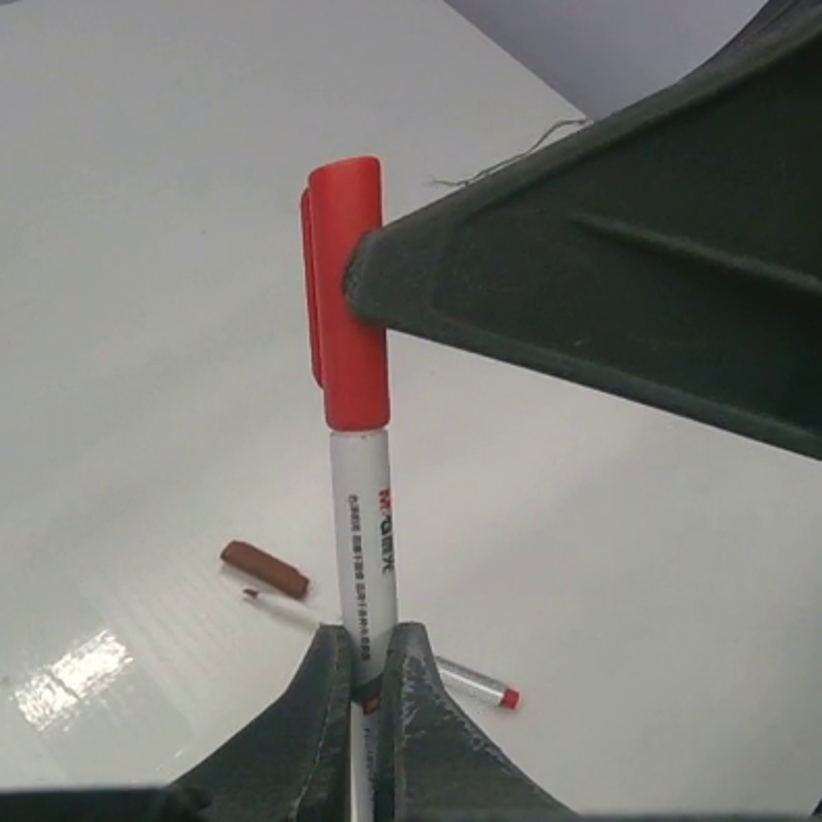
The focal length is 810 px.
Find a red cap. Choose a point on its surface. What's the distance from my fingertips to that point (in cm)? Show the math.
Where the fingertips would meet: pixel (376, 641), depth ≈ 14.8 cm
Red cap: pixel (343, 198), depth ≈ 12.2 cm
Forward = object depth - fingertip depth = 12.2 - 14.8 = -2.6 cm
Right of the fingertips ≈ -0.4 cm
Down from the fingertips ≈ -7.1 cm
Straight-line distance = √(forward² + right² + down²) = √((-2.6)² + (-0.4)² + (-7.1)²) = 7.6 cm
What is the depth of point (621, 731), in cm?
38.1
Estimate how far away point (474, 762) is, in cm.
8.6
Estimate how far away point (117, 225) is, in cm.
47.1
